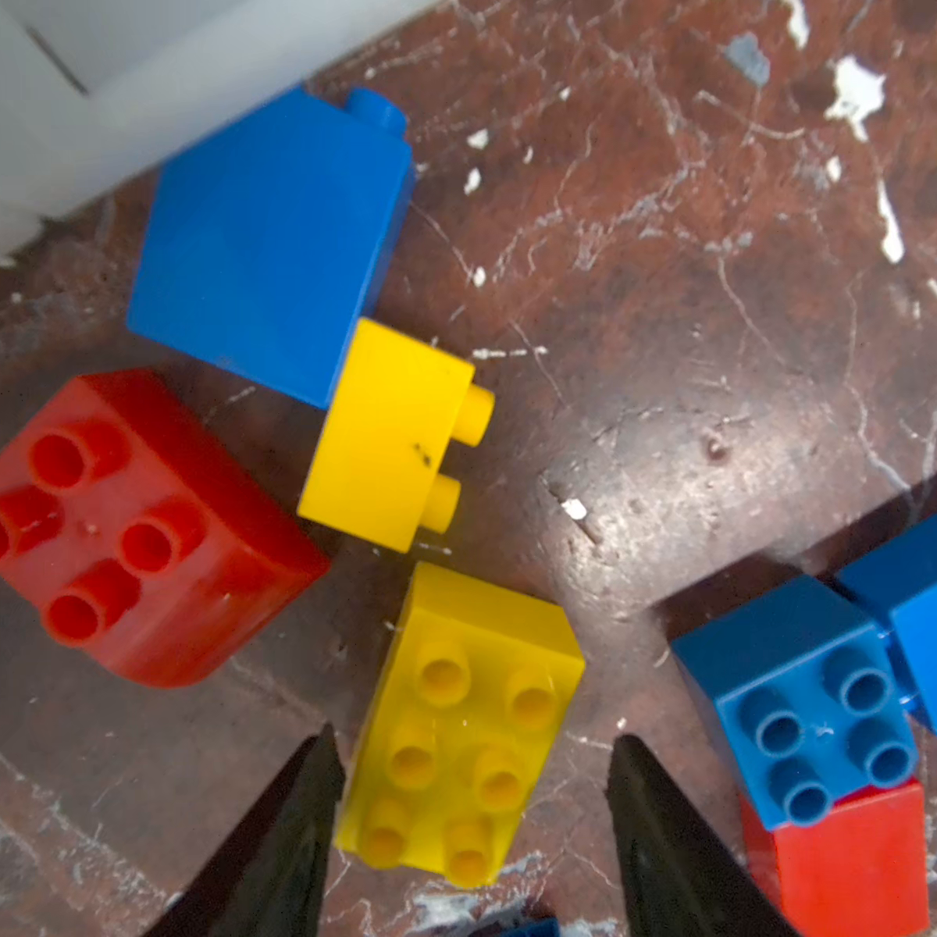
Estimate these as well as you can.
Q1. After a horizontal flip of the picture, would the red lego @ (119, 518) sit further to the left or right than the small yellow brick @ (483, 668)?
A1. Right.

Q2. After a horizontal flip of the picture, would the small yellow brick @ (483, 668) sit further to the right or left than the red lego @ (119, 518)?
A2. Left.

